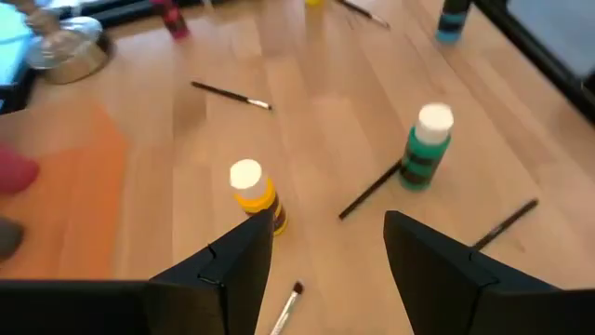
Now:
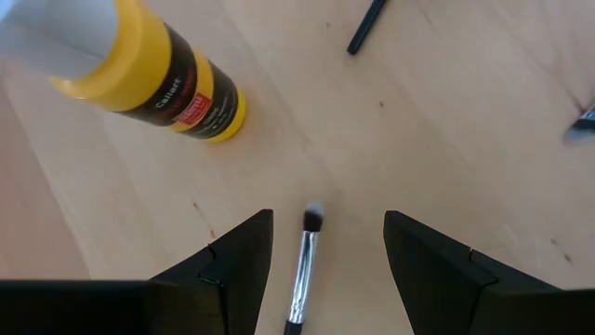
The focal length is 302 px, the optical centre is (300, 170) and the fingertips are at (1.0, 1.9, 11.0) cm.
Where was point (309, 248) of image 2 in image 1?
[291, 303]
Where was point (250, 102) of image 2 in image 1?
[289, 224]
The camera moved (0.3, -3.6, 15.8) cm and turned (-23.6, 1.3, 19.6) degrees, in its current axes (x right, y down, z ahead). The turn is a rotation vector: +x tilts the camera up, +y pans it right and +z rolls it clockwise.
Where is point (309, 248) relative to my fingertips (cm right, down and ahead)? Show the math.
Match in image 1: (291, 303)
Lens distortion: small
With the camera's turn undone = (291, 303) rotated by (23.6, -1.3, -19.6) degrees = (306, 170)
Shift in y = 170 - 248 = -78 px
Pixels from centre = 170 - 170 = 0 px
Depth = (focal length * move down - pixels from centre * move ahead) / shift = (302 * (-3.6) - 0 * 15.8) / (-78) = (-1087.2 - 0) / (-78) = -1087.2 / (-78) = 13.9 cm
Right of the camera = (x - centre x) * depth / focal length = (309 - 300) * 13.9 / 302 = 0.4 cm
Down from the camera = (y - centre y) * depth / focal length = (248 - 170) * 13.9 / 302 = 3.6 cm
Offset = (right, down, depth) - fingertips = (0.4, 3.6, 13.9) - (1.0, 1.9, 11.0) = (-0.6, 1.7, 2.9) cm
Between the fingers? no
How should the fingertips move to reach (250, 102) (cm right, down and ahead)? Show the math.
Match in image 1: (289, 224)
Lens distortion: small
With the camera's turn undone = (289, 224) rotated by (23.6, -1.3, -19.6) degrees = (279, 102)
Shift in x = 279 - 250 = 29 px
Pixels from centre = 279 - 300 = -21 px
Depth = (focal length * move right - pixels from centre * move ahead) / shift = (302 * 0.3 - (-21) * 15.8) / 29 = (90.6 - (-331.8)) / 29 = 422.4 / 29 = 14.6 cm
Right of the camera = (x - centre x) * depth / focal length = (250 - 300) * 14.6 / 302 = -2.4 cm
Down from the camera = (y - centre y) * depth / focal length = (102 - 170) * 14.6 / 302 = -3.3 cm
Offset = (right, down, depth) - fingertips = (-2.4, -3.3, 14.6) - (1.0, 1.9, 11.0) = (-3.4, -5.2, 3.6) cm
Between the fingers? no
